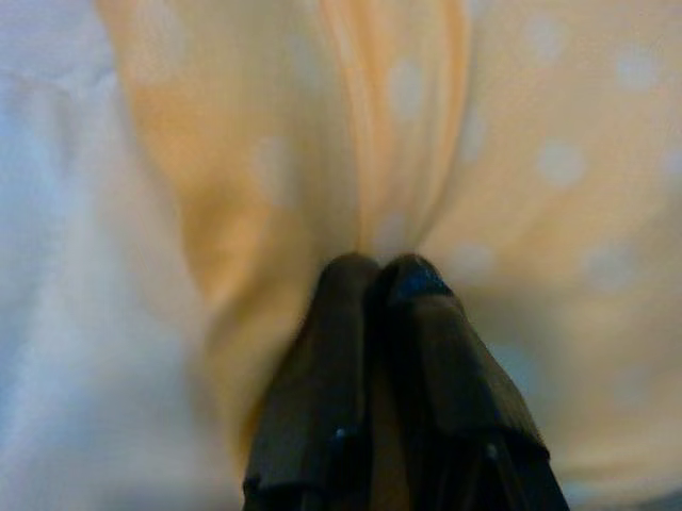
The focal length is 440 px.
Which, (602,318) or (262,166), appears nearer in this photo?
(262,166)

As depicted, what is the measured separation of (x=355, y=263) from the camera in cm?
8.3

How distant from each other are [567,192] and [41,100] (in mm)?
102

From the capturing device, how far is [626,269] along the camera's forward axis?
93 millimetres

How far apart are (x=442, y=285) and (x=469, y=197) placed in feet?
0.07

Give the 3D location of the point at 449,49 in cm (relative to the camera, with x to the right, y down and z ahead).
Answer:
(2.0, -4.0, 8.2)

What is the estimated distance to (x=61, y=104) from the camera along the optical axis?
0.07 meters

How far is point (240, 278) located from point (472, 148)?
0.05m

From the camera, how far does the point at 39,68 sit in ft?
0.24

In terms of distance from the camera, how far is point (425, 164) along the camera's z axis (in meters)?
0.09

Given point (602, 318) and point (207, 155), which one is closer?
point (207, 155)

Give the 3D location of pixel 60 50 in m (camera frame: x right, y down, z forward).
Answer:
(-0.048, -0.035, 0.072)

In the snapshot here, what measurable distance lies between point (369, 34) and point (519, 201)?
4.5 cm

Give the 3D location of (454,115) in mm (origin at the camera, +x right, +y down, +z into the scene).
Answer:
(22, -28, 85)

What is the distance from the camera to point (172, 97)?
0.221ft

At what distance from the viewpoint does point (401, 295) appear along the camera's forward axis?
0.08 m

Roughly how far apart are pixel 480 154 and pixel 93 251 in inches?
2.98

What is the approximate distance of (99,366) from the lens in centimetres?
7.4

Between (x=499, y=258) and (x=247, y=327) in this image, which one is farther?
(x=499, y=258)

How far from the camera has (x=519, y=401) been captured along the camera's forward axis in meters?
0.06

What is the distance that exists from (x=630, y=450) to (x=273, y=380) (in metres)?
0.08
